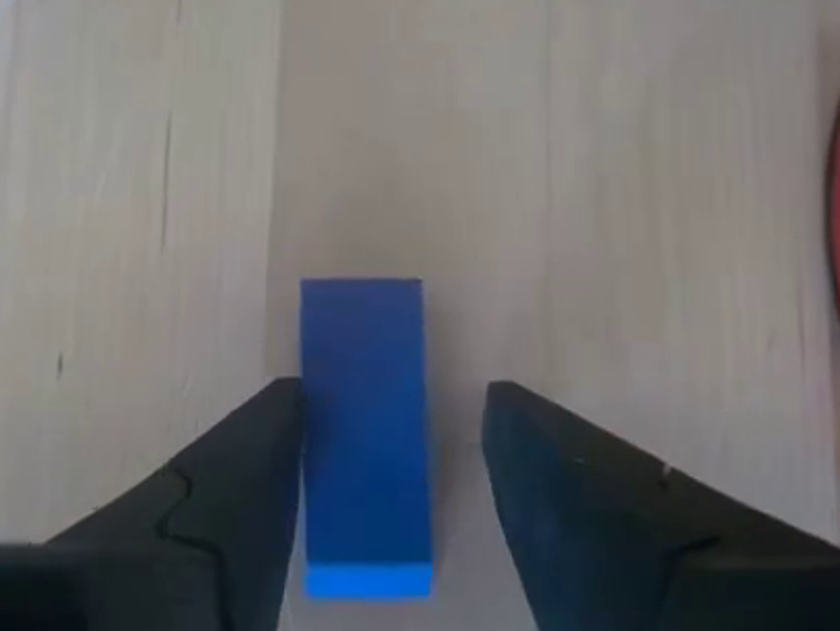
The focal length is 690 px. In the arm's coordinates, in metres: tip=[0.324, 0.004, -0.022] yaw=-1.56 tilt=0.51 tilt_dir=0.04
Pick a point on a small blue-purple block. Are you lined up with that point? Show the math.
Small blue-purple block: pixel (364, 433)
Where the gripper would land: (392, 433)
Gap right in the picture ≈ -0.005 m
Gap up in the picture ≈ 0.000 m
Picture right, in the arm's axes = (cos(yaw), sin(yaw)) = (cos(-1.56), sin(-1.56)) = (0.011, -1.000)
Picture up, in the arm's axes = (-sin(yaw), cos(yaw)) = (1.000, 0.011)
Move = gap right × picture right + gap up × picture up = -0.005 × (0.011, -1.000) + 0.000 × (1.000, 0.011) = (0.000, 0.005) m
New position = tip + move = (0.324, 0.004) + (0.000, 0.005) = (0.324, 0.009) m
Distance to move = √(0.000² + 0.005²) = 0.005 m
Lined up (within 0.02 m)? 0.005 < 0.02, so yes
